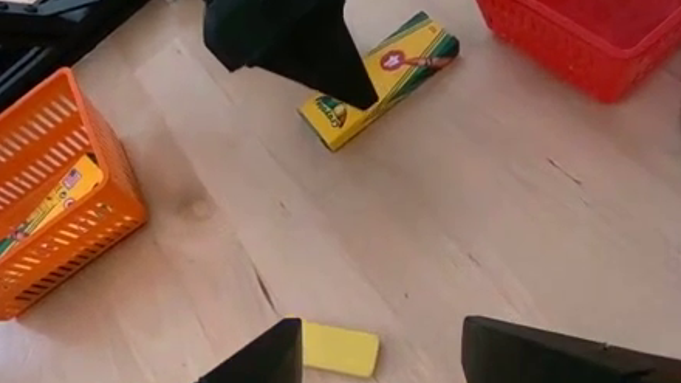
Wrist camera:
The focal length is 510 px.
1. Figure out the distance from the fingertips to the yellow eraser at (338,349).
~5.9 inches.
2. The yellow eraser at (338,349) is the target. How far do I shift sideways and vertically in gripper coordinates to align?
0.5 inches left, 3.1 inches down.
